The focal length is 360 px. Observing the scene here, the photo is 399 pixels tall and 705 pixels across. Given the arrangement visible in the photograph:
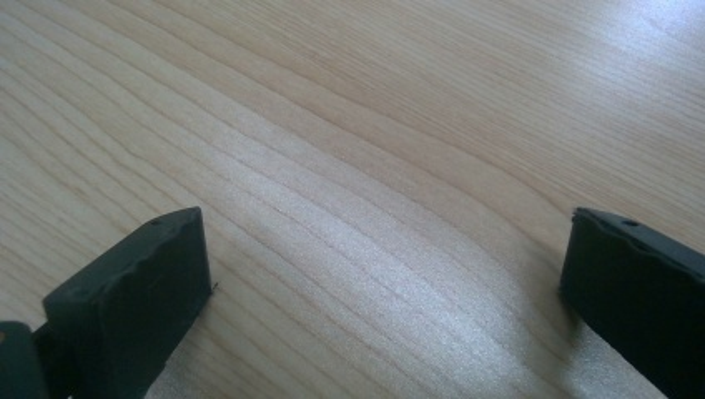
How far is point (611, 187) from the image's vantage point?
0.111m

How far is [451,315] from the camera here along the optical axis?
94mm

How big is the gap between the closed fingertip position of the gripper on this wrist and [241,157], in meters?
0.048

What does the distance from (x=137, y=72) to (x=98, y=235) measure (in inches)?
2.49

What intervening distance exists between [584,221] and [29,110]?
171 mm

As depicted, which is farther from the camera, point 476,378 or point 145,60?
point 145,60

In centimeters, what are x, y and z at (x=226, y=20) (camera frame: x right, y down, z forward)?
(-5.0, -7.1, 14.3)

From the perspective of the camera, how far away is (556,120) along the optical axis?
0.399 feet

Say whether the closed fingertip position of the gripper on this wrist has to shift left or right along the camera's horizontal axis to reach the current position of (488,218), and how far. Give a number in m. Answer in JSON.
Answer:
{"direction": "right", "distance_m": 0.031}

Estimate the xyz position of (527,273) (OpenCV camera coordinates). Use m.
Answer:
(0.048, 0.020, 0.099)

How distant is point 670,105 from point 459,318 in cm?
10.8

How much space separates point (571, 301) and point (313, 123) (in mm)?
90

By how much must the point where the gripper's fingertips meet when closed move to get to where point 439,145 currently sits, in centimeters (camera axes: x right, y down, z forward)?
(2.0, -2.4, 0.5)

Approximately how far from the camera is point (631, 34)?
0.139 m

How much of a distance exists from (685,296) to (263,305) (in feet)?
0.285

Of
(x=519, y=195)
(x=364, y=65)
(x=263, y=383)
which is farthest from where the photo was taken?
(x=364, y=65)

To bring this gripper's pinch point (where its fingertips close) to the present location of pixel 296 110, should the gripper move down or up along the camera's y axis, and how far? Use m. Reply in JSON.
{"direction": "up", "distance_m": 0.037}

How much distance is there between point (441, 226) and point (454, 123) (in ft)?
0.124

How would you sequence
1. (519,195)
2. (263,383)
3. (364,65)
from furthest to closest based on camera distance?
(364,65) → (519,195) → (263,383)

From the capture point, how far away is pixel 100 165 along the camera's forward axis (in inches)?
4.48

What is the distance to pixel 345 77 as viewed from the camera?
0.130 meters

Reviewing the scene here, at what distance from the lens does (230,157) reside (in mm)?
115

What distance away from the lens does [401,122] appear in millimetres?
121

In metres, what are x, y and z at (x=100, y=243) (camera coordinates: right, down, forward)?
(-0.072, 0.013, 0.102)

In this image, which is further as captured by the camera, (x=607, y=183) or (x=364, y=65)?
(x=364, y=65)

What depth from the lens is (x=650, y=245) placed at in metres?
0.065
